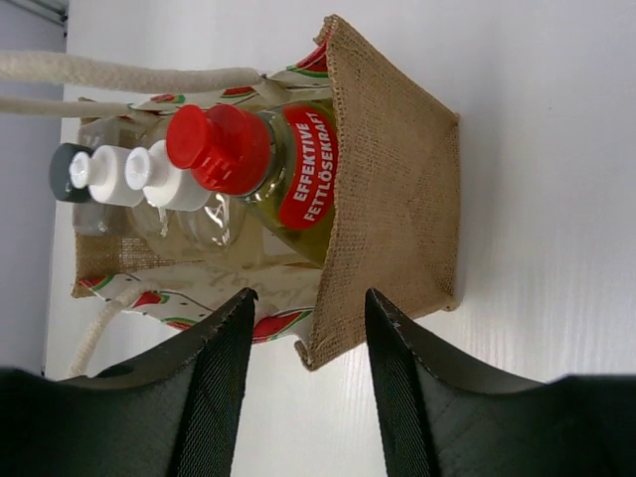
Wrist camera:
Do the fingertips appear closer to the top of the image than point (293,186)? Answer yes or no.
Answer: no
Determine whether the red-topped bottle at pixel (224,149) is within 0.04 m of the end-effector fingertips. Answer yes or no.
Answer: no
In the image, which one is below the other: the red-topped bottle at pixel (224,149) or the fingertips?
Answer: the fingertips
